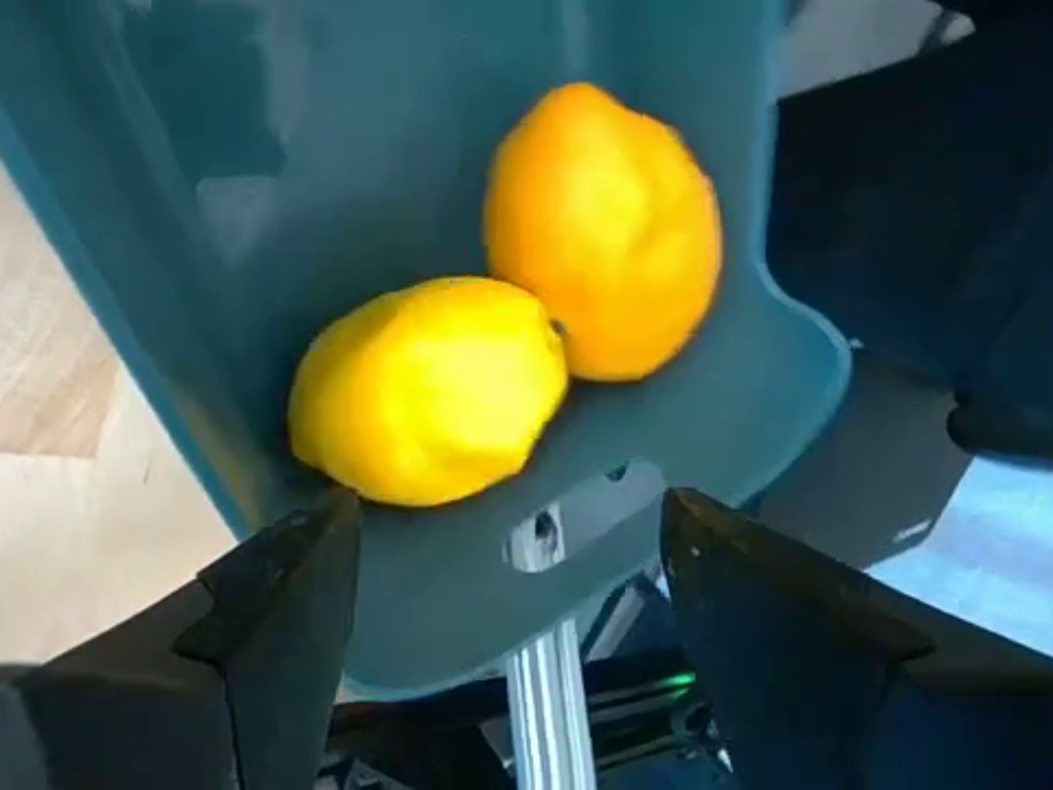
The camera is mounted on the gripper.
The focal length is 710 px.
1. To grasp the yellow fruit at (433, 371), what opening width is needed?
~6.4 cm
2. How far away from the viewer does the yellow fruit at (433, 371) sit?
~14.9 cm
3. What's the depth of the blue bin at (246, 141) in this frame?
~15.4 cm
